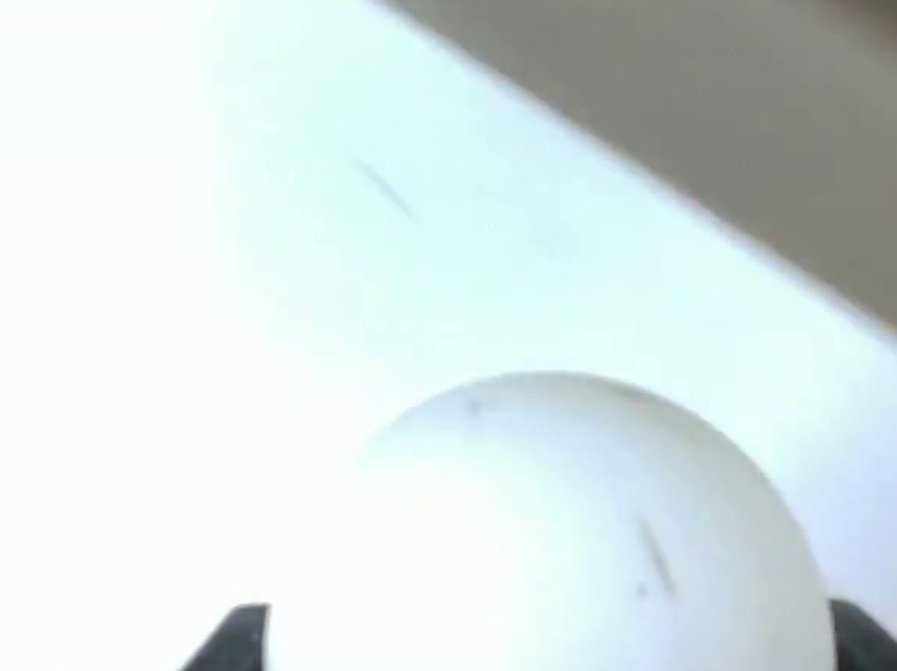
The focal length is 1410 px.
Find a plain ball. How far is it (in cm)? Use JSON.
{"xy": [547, 651], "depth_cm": 8.6}
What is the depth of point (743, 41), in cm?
17.2
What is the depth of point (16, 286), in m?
0.19
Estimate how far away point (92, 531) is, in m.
0.19
